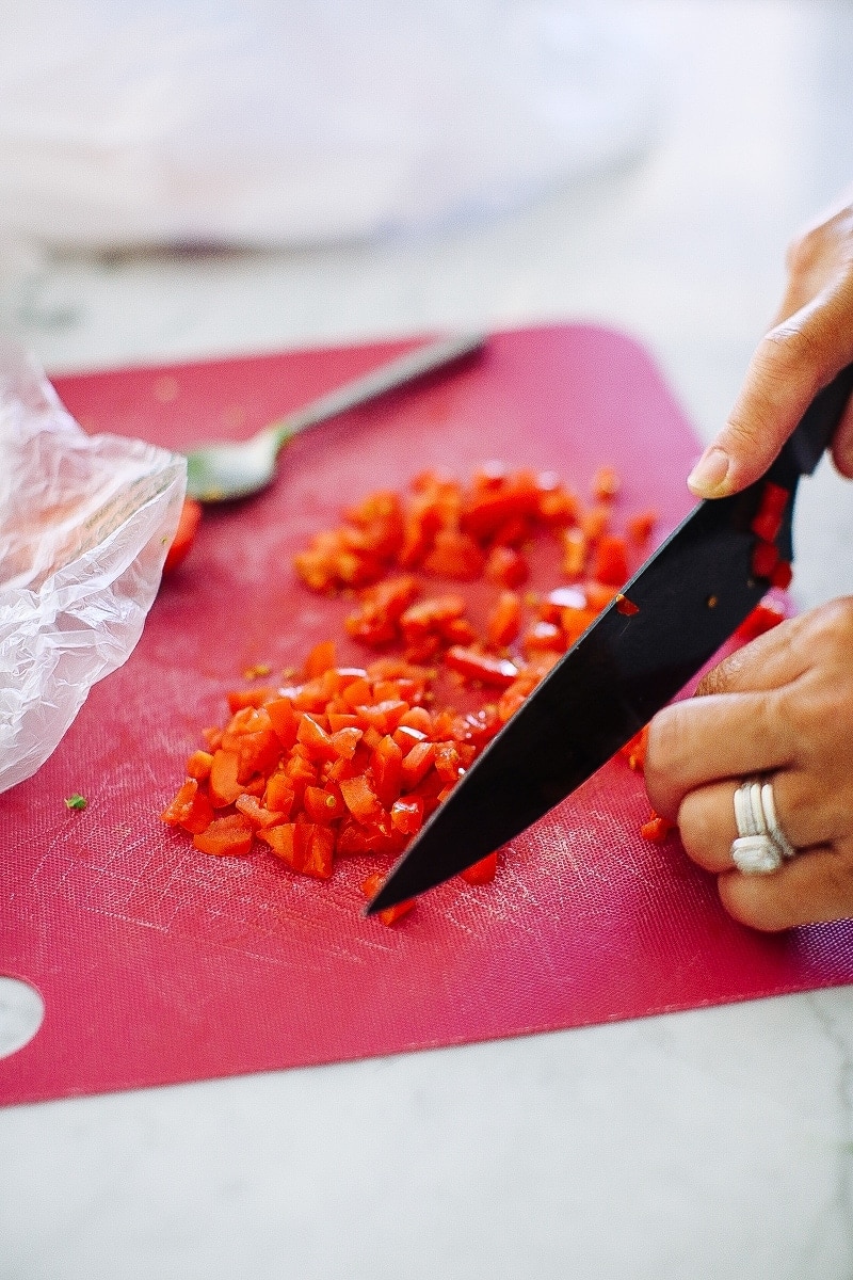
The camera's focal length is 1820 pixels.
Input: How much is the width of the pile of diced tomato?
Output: 5.5 in wide.
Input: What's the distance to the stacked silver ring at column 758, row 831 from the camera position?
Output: The camera is 15.6 in from the stacked silver ring at column 758, row 831.
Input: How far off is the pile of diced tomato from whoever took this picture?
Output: It's roughly 19.0 in from the lens.
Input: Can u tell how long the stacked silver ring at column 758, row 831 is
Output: I'd guess 0.8 in.
